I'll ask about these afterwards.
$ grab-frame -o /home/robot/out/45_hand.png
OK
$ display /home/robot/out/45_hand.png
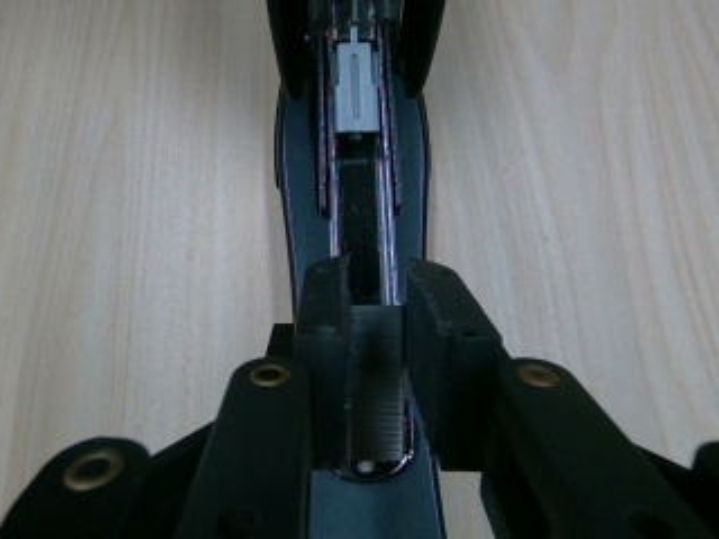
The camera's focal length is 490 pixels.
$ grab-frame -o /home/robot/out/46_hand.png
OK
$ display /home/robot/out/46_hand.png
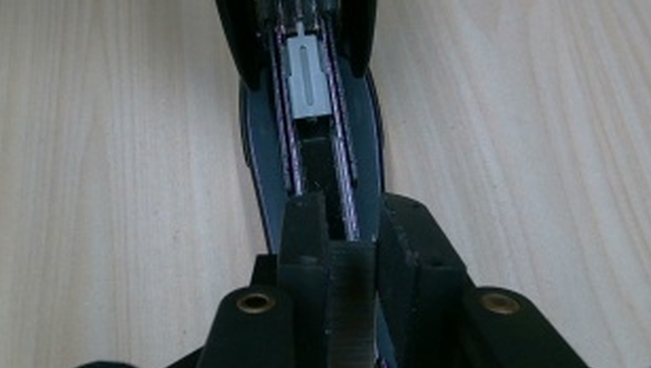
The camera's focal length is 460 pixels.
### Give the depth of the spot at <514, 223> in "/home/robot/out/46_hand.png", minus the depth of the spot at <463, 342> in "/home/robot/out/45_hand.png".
10.1 centimetres

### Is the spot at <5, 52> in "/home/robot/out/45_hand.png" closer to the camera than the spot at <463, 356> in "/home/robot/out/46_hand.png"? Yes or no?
No

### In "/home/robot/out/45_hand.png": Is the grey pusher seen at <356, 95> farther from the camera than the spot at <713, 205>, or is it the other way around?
The spot at <713, 205>

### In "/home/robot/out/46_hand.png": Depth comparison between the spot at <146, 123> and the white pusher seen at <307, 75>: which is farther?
The spot at <146, 123>

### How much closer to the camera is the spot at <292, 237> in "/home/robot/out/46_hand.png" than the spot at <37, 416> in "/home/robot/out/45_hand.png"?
6.9 centimetres

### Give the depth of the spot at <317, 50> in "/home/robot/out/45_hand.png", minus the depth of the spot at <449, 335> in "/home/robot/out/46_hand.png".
6.9 centimetres

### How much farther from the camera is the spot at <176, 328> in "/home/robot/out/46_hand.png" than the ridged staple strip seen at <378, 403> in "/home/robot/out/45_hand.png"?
6.8 centimetres

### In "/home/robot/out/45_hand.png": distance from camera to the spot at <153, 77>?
18.6 centimetres

